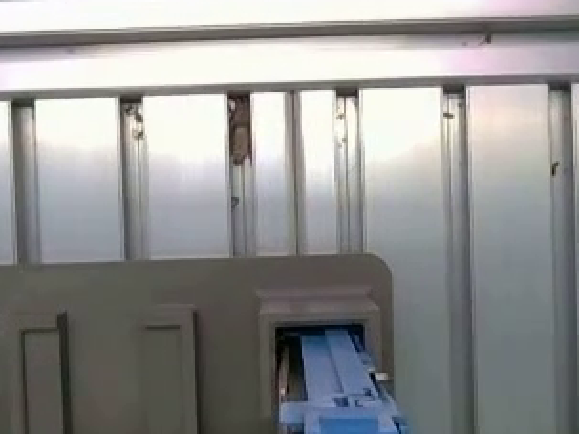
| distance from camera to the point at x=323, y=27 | 28 centimetres. |
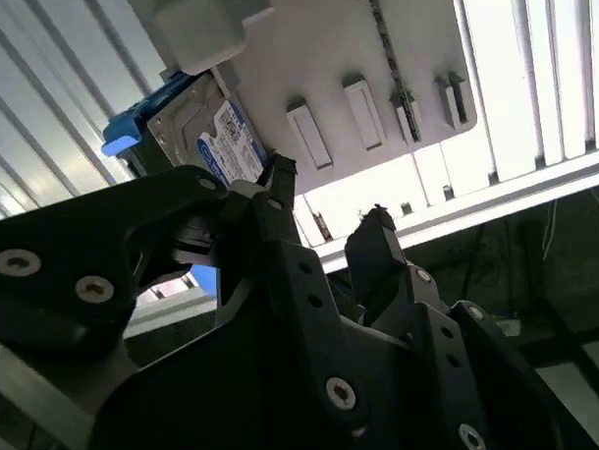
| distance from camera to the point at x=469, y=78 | 30 centimetres. |
